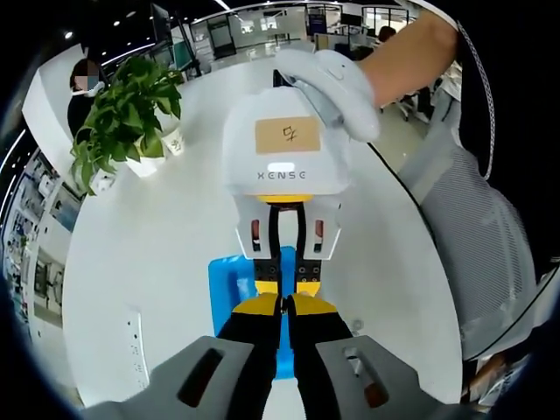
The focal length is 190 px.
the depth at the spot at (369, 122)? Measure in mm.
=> about 67 millimetres
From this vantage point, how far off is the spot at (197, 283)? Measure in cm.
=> about 26.9 centimetres
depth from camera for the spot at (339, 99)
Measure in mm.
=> about 64 millimetres
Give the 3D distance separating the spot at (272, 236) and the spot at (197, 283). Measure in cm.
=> about 20.5 centimetres
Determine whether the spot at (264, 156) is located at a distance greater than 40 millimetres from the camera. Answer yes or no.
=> yes
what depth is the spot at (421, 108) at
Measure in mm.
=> about 1501 millimetres
